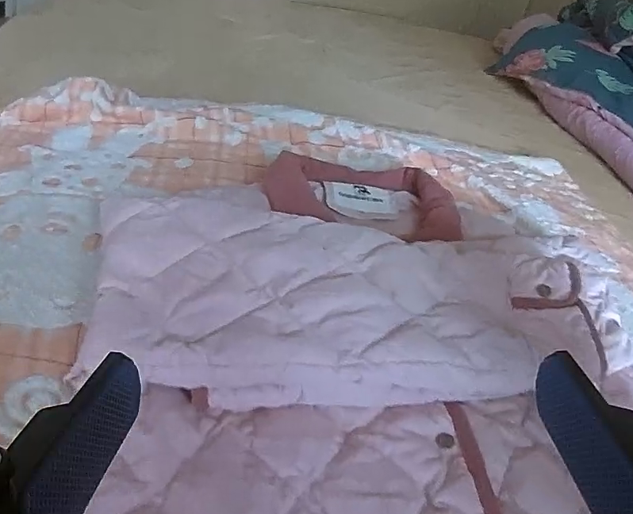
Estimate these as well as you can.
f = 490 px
How far away from the viewer does point [551, 5] sit (inches)?
93.1 inches
How far does the camera sit from point [132, 282] (inches)?
13.9 inches
Please identify which of point [452, 132] and point [183, 508] is nearest the camera.
point [183, 508]
does point [59, 511] sit closer to the lens than point [568, 41] does
Yes or no?
yes
In this image, is point [382, 161] over 50 inches away from the camera? Yes or no?
no
Point [551, 5] and point [452, 132]: distance (inches)?
88.3 inches
